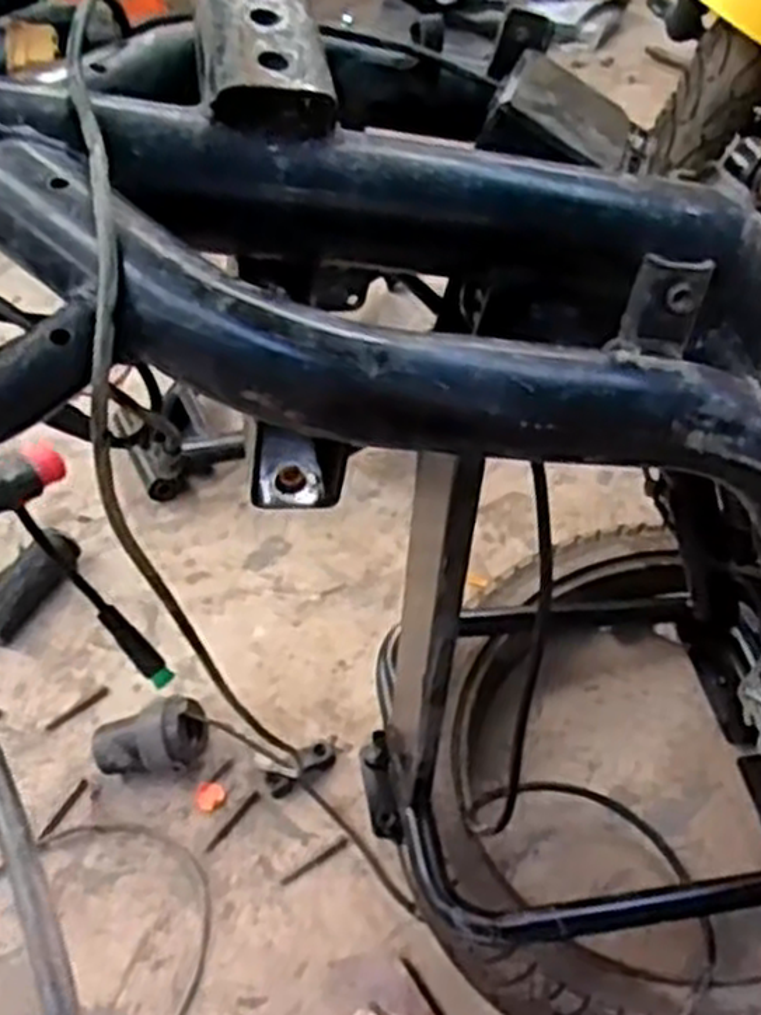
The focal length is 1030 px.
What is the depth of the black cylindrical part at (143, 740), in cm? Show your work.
Endpoints: (92, 737), (209, 737)
Actual size ≈ 8.1 cm
Apparent size = 209 − 92 = 117 px
Depth = focal length × actual size / apparent size = 1030 × 8.1 / 117 = 71.3 cm
